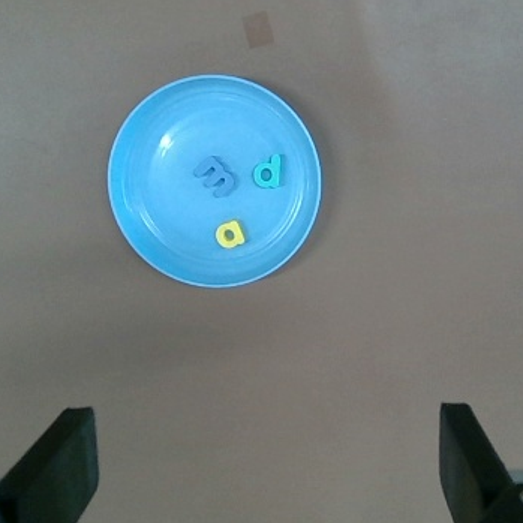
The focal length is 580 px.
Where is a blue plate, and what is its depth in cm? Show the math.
Position in the image: (156, 239)
Opposite edges: (108, 181), (322, 181)
Size in pixels = 322 - 108 = 214 px
Physical size ≈ 19.9 cm
Distance = focal length * physical size / size in pixels = 580 * 19.9 / 214 = 53.9 cm
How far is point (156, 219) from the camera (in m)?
0.56
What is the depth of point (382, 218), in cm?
56.3
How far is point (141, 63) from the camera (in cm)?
54.8
